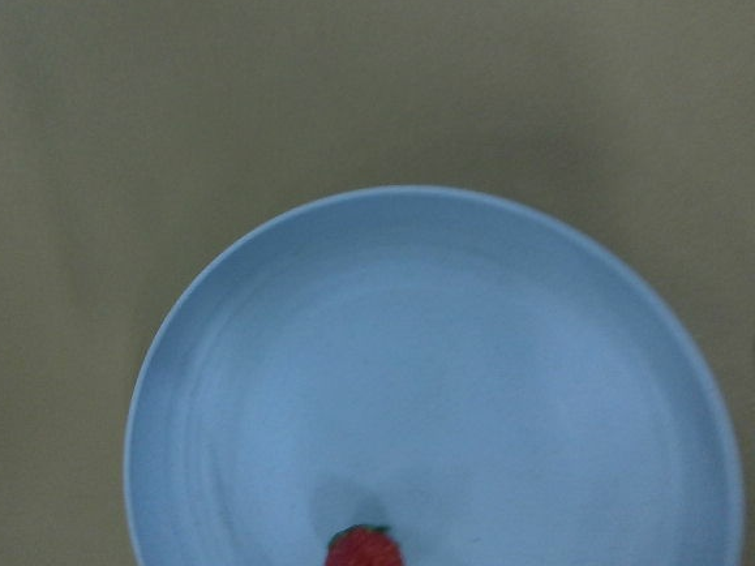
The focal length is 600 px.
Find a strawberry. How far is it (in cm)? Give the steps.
Position in the image: (365, 545)
Endpoints: (329, 545), (397, 545)
Apparent span = 397 - 329 = 68 px
True span: about 2.8 cm
Distance from the camera = focal length * true span / apparent span = 600 * 2.8 / 68 = 24.7 cm
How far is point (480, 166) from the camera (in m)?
0.232
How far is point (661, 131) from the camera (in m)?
0.217
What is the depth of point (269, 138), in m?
0.252
